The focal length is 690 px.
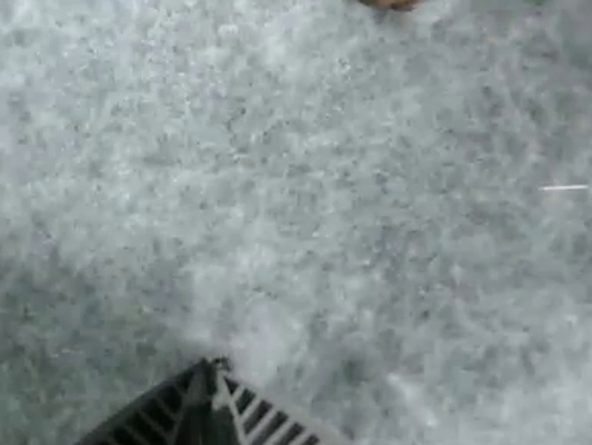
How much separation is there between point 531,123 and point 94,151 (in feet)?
0.273

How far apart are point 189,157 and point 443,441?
72mm

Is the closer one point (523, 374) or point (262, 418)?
point (262, 418)

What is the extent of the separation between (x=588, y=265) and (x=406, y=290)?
0.036 metres

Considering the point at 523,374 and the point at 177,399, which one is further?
the point at 523,374

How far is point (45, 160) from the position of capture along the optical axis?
0.123m

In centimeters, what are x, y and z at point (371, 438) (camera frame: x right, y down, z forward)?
(1.4, 4.1, 12.9)

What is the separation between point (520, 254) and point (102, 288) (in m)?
0.079

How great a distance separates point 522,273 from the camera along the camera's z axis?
13.6cm

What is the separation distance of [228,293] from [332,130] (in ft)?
0.120

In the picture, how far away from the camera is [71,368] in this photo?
0.121 metres

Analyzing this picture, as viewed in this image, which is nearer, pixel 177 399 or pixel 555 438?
pixel 177 399

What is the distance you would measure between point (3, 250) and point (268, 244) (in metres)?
0.048

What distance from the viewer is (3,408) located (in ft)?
0.387

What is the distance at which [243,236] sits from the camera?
5.06 inches

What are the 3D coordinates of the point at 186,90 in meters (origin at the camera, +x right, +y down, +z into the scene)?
(-0.020, -0.024, 0.130)

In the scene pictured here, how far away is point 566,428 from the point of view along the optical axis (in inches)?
5.30

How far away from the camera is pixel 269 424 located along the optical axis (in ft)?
0.341

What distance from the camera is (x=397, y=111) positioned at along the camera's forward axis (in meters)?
0.136

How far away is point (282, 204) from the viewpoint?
0.130 m

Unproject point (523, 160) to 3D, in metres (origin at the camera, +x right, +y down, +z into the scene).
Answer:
(0.044, -0.012, 0.139)
